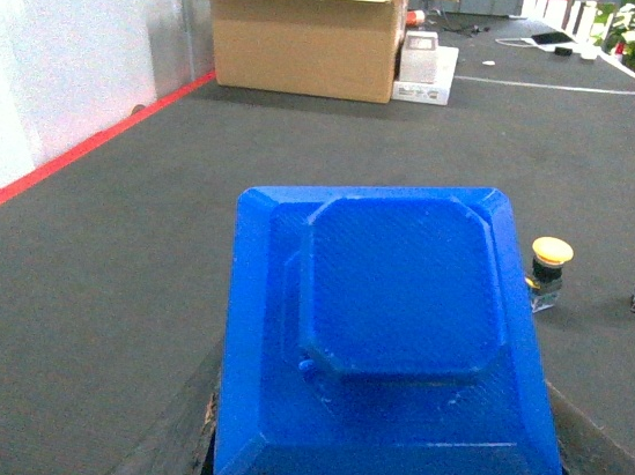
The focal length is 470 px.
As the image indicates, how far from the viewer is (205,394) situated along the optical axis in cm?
7.0

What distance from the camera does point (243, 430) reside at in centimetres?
6.1

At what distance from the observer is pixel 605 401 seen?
1.364 ft

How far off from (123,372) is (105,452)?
7.9cm

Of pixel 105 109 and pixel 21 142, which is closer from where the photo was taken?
pixel 21 142

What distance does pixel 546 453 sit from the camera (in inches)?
2.43

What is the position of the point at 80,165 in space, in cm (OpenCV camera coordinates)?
(-41.1, -12.5, 81.1)

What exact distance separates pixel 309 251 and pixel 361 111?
109.0 centimetres

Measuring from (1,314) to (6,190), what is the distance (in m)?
0.35

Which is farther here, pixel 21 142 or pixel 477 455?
pixel 21 142

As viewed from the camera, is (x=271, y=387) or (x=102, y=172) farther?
(x=102, y=172)

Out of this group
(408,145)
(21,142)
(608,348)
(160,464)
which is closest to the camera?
(160,464)

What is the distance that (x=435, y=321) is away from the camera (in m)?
0.06

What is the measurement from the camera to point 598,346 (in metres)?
0.47

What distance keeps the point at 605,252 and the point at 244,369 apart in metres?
0.68

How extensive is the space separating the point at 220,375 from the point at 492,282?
0.04 meters

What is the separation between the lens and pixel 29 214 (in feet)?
2.19

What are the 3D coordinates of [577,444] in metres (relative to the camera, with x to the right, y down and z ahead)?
(0.037, 0.029, 0.065)

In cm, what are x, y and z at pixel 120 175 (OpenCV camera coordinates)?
(-32.9, -10.5, 78.5)

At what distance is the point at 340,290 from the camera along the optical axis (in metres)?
0.06

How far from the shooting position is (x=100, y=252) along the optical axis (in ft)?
1.95

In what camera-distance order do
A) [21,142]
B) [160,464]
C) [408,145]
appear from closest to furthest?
[160,464]
[21,142]
[408,145]
